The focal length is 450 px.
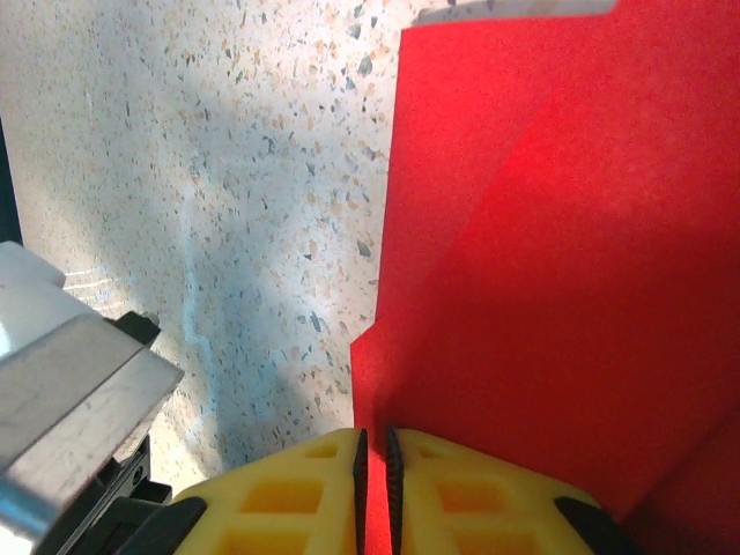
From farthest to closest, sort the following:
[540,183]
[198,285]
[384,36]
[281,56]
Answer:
1. [198,285]
2. [281,56]
3. [384,36]
4. [540,183]

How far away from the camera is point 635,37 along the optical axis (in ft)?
0.165

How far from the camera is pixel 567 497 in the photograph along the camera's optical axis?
0.062 m

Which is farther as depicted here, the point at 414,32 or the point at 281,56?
the point at 281,56

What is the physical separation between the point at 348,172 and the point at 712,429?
2.86 inches

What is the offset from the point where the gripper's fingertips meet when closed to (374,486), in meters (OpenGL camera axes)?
(-0.001, -0.010, -0.006)

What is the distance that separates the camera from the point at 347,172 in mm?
94

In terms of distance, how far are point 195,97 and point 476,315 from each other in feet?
0.376

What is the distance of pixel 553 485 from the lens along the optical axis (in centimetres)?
6.5

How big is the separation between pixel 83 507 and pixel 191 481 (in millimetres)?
96

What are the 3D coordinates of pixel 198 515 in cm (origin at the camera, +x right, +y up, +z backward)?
(-2.3, -3.0, -5.9)

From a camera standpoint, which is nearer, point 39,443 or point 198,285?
point 39,443

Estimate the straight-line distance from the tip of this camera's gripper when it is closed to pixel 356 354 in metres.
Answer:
0.020

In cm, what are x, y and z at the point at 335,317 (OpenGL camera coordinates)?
(-0.8, -0.8, -10.5)

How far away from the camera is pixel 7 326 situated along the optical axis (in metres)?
0.085

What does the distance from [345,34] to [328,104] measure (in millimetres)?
14

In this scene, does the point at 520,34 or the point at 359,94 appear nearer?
the point at 520,34

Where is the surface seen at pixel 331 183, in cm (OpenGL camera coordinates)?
(-0.9, 2.1, -9.8)

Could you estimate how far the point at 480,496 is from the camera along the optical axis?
70 millimetres

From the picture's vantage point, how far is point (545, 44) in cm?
5.8

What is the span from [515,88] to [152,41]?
0.143m

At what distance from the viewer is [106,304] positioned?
0.877 ft

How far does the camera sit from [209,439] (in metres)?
0.180

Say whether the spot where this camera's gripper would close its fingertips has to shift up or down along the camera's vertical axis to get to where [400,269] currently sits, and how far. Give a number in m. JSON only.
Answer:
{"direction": "up", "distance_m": 0.037}

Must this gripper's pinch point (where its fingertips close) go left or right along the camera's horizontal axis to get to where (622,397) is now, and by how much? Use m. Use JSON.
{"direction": "right", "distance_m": 0.031}

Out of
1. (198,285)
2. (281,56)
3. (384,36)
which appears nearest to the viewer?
(384,36)
